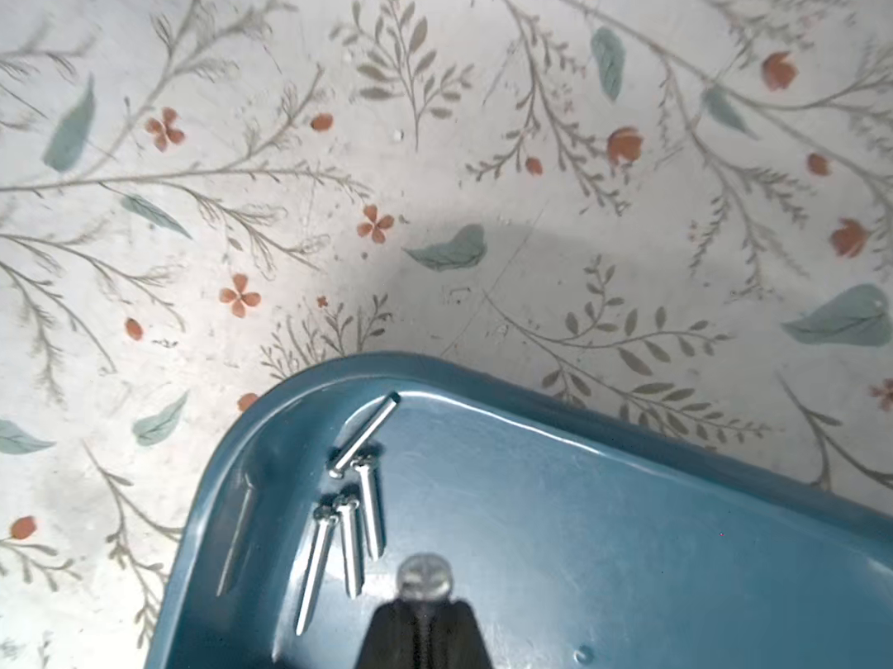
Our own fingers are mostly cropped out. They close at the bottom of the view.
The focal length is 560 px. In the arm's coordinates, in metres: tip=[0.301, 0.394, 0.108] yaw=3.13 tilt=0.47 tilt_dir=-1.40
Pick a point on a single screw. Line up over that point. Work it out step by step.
Single screw: at (424, 575)
Spot straight below the gripper: (462, 472)
Gap right in the picture ~ -0.002 m
Gap up in the picture ~ 0.008 m (measured parallel to the ground, though from here the point appears below the landing spot)
Picture right, in the arm's axes = (cos(yaw), sin(yaw)) = (cos(3.13), sin(3.13)) = (-1.000, 0.012)
Picture up, in the arm's axes = (-sin(yaw), cos(yaw)) = (-0.012, -1.000)
Move = gap right * picture right + gap up * picture up = -0.002 * (-1.000, 0.012) + 0.008 * (-0.012, -1.000) = (0.002, -0.008) m
New position = tip + move = (0.301, 0.394) + (0.002, -0.008) = (0.303, 0.386) m
Distance to move = sqrt(0.002**2 + (-0.008)**2) = 0.008 m
Already lined up (within 0.02 m)? 0.008 < 0.02, so yes
